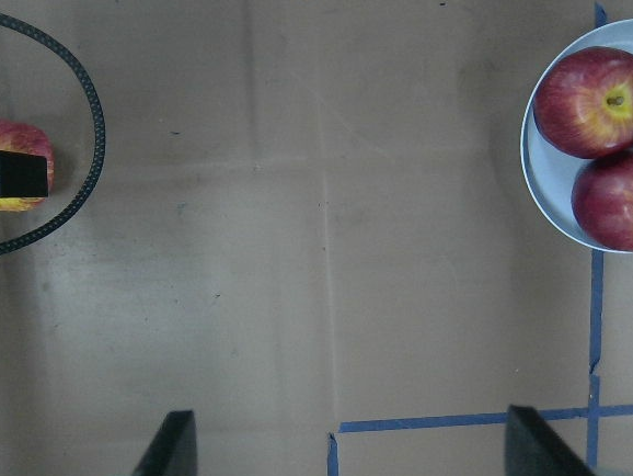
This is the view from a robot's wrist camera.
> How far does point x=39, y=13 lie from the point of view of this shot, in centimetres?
Estimated at 40.0 cm.
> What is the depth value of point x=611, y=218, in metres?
It's roughly 0.370 m from the lens.
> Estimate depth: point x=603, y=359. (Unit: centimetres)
Maybe 44.7 cm.
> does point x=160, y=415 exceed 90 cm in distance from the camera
nope
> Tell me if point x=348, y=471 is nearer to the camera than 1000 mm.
yep
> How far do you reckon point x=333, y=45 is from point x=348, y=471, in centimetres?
That's roughly 37.1 cm.
